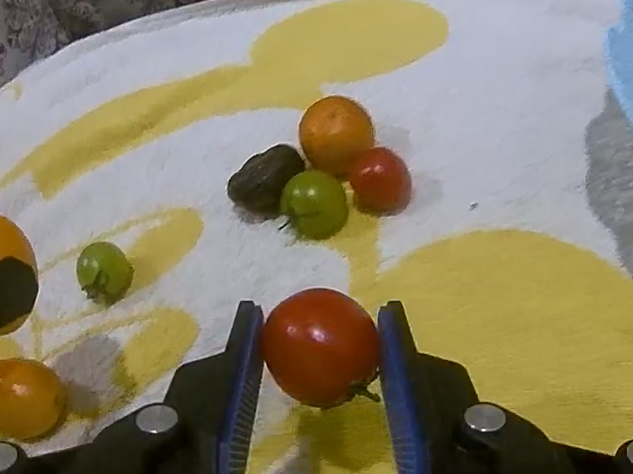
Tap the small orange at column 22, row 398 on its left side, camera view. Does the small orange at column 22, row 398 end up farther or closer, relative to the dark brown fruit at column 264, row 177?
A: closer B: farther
A: closer
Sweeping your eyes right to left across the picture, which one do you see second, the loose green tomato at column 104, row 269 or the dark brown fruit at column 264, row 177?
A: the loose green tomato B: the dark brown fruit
A: the loose green tomato
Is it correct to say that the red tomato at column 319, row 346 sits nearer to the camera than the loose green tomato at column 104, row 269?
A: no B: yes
B: yes
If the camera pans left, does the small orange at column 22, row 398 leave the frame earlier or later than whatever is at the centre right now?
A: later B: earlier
A: later
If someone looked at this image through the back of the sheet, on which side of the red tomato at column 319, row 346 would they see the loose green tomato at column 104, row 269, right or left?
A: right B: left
A: right
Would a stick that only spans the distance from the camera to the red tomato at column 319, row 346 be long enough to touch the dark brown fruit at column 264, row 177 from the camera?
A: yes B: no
B: no
